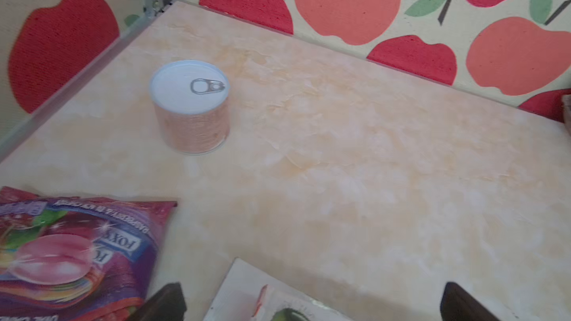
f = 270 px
Measure the gap from the fingertips to the small round can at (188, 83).
0.243 metres
